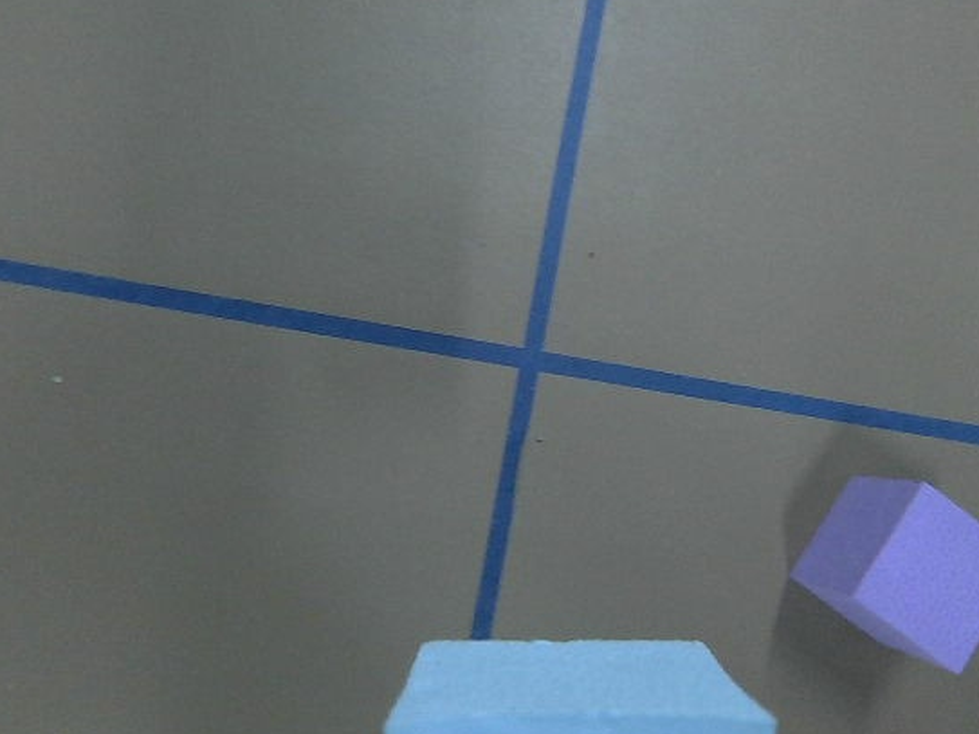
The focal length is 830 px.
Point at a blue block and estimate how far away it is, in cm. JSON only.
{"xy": [487, 713], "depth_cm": 12.3}
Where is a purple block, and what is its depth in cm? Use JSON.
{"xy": [900, 559], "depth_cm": 36.1}
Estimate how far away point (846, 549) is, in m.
0.384
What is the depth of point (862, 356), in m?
0.432
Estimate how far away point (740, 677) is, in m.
0.408
